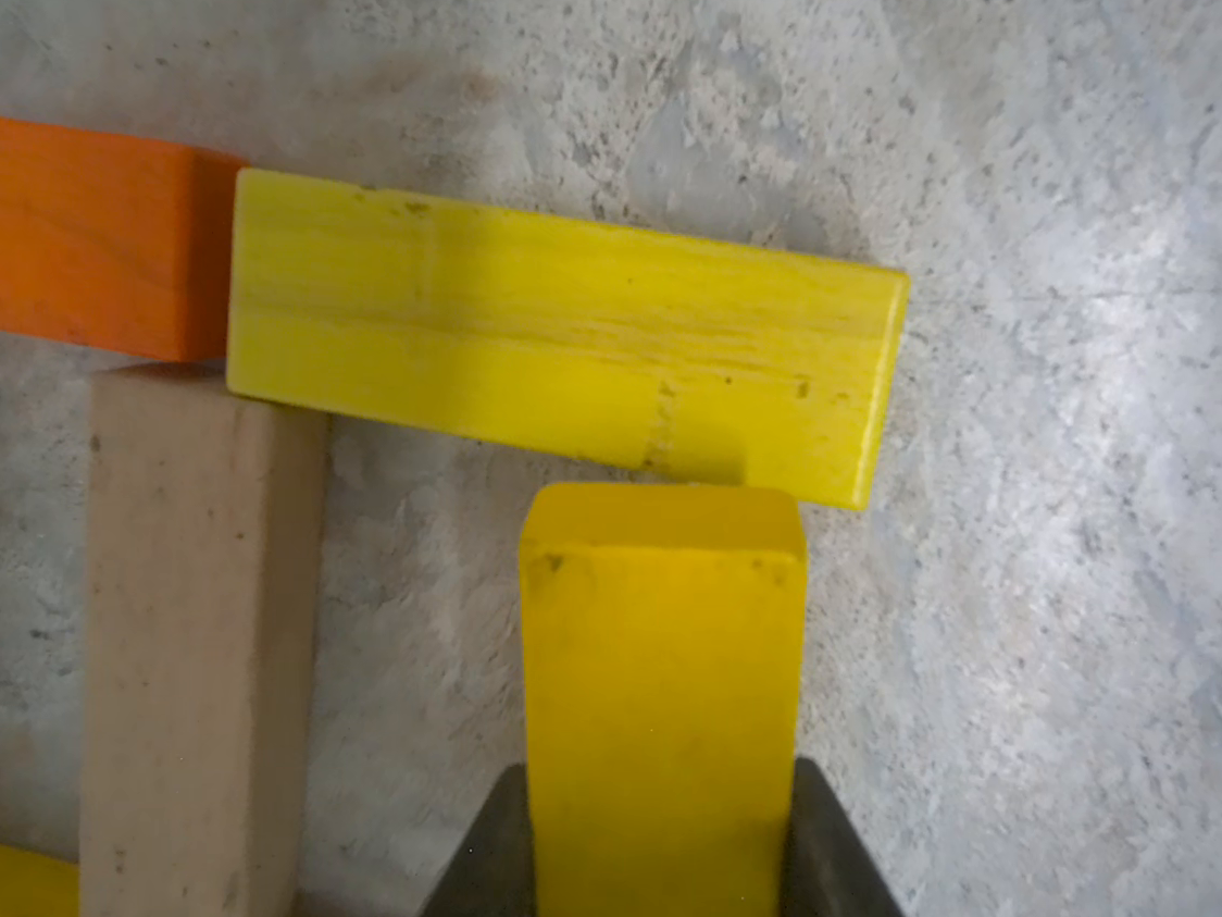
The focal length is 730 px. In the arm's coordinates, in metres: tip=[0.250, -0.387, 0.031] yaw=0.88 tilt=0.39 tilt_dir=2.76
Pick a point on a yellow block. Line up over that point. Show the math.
Yellow block: at (697, 360)
Where the gripper would land: (663, 785)
Gap right in the image ~ 0.004 m
Gap up in the image ~ 0.052 m
Image right, in the arm's axes = (cos(yaw), sin(yaw)) = (cos(0.88), sin(0.88)) = (0.637, 0.771)
Image up, in the arm's axes = (-sin(yaw), cos(yaw)) = (-0.771, 0.637)
Move = gap right * image right + gap up * image up = 0.004 * (0.637, 0.771) + 0.052 * (-0.771, 0.637) = (-0.038, 0.036) m
Goal = tip + move = (0.250, -0.387) + (-0.038, 0.036) = (0.212, -0.351) m
Distance to move = sqrt((-0.038)**2 + 0.036**2) = 0.052 m
Lined up before the move (within 0.02 m)? 0.052 >= 0.02, so no
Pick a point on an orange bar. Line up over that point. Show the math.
Orange bar: at (30, 228)
Where the gripper would land: (663, 785)
Gap right in the image ~ -0.087 m
Gap up in the image ~ 0.069 m
Image right, in the arm's axes = (cos(yaw), sin(yaw)) = (cos(0.88), sin(0.88)) = (0.637, 0.771)
Image up, in the arm's axes = (-sin(yaw), cos(yaw)) = (-0.771, 0.637)
Move = gap right * image right + gap up * image up = -0.087 * (0.637, 0.771) + 0.069 * (-0.771, 0.637) = (-0.109, -0.023) m
Goal = tip + move = (0.250, -0.387) + (-0.109, -0.023) = (0.141, -0.410) m
Distance to move = sqrt((-0.109)**2 + (-0.023)**2) = 0.111 m
Lined up before the move (within 0.02 m)? 0.111 >= 0.02, so no
